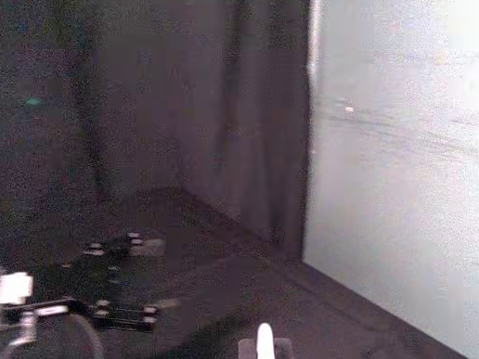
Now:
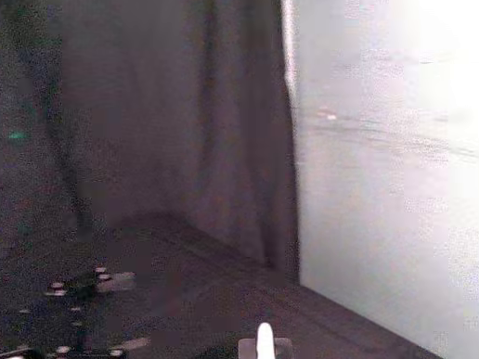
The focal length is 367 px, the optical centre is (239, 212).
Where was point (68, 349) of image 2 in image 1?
[106, 302]
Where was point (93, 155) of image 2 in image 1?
[115, 127]
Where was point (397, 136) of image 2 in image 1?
[412, 133]
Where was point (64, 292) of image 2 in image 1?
[102, 252]
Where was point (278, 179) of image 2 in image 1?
[291, 165]
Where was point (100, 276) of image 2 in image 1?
[133, 241]
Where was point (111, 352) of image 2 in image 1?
[146, 309]
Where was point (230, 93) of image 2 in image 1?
[252, 77]
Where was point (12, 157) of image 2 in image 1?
[39, 123]
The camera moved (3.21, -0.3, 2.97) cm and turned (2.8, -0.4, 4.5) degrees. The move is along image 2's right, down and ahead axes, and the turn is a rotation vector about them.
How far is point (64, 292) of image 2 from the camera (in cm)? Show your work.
In image 1: (102, 252)
Lens distortion: small
Corrected for the turn = (102, 252) rotated by (-2.8, 0.4, -4.5) degrees = (108, 281)
Parallax in x = 108 - 64 = 44 px
Pixels from centre = 108 - 239 = -131 px
Depth = (focal length * move right - pixels from centre * move ahead) / parallax = (367 * 3.21 - (-131) * 2.97) / 44 = (1178.07 - (-389.07)) / 44 = 1567.14 / 44 = 35.6 cm
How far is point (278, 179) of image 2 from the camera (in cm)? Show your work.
In image 1: (291, 165)
Lens distortion: small
Corrected for the turn = (291, 165) rotated by (-2.8, 0.4, -4.5) degrees = (290, 179)
Parallax in x = 290 - 278 = 12 px
Pixels from centre = 290 - 239 = 51 px
Depth = (focal length * move right - pixels from centre * move ahead) / parallax = (367 * 3.21 - 51 * 2.97) / 12 = (1178.07 - 151.47) / 12 = 1026.6 / 12 = 85.5 cm
